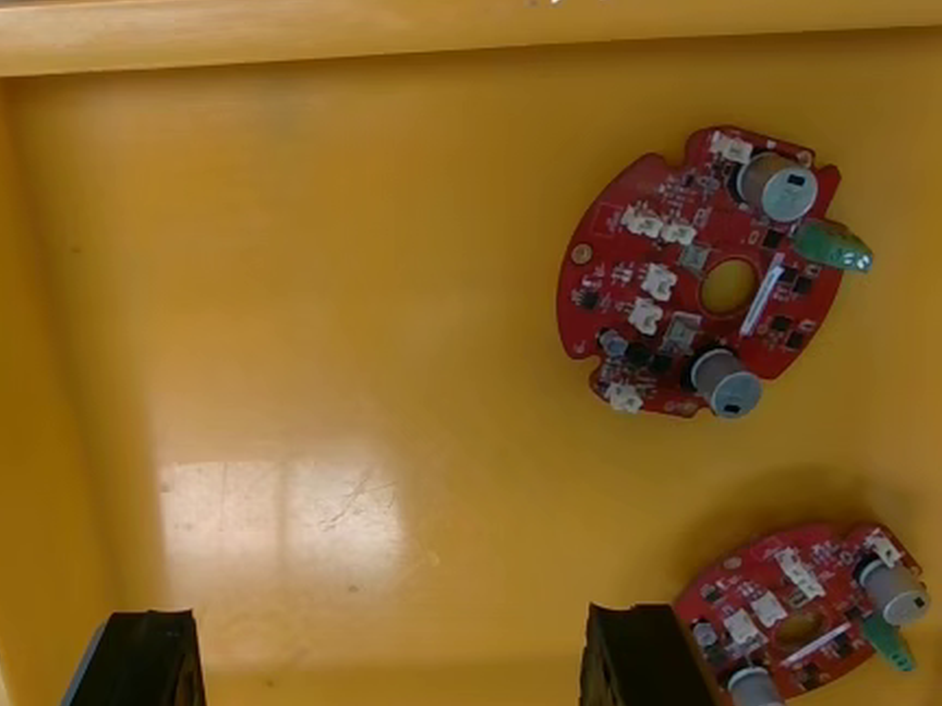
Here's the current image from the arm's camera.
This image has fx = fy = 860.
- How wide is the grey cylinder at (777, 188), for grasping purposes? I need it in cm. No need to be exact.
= 2
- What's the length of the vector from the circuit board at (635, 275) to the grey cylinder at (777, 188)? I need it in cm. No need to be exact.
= 5
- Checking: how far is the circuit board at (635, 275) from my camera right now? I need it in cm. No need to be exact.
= 25
